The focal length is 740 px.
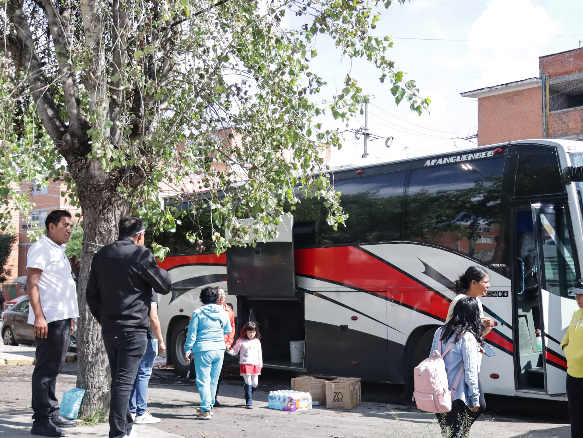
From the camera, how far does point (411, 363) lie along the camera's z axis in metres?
10.5

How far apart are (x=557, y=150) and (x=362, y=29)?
298cm

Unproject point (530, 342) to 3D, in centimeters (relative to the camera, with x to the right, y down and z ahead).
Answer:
(295, 152, 905)

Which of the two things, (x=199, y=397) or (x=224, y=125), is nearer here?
(x=224, y=125)

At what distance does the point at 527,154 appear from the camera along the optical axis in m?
9.39

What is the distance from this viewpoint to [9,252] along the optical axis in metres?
56.1

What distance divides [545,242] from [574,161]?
41.4 inches

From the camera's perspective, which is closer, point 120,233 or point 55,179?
point 120,233

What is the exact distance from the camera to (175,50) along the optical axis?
27.0 ft

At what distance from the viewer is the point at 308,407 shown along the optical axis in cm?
979

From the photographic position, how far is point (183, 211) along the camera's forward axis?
918cm

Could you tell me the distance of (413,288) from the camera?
10452 mm

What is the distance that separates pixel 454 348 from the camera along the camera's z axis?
5.98 m

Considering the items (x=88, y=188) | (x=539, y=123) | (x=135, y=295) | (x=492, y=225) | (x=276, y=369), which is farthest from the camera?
(x=539, y=123)

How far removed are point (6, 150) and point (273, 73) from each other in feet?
9.46

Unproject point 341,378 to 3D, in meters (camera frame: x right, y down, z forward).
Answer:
(0.71, 2.26, 10.36)

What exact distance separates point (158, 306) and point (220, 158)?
7117mm

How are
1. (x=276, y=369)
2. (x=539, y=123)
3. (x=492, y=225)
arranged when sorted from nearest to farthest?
1. (x=492, y=225)
2. (x=276, y=369)
3. (x=539, y=123)

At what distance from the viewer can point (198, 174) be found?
908cm

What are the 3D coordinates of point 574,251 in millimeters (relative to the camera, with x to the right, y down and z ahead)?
(3342, 382, 8744)

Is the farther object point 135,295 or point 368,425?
point 368,425

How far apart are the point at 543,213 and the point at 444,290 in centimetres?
176

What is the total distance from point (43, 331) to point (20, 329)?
15.6 metres
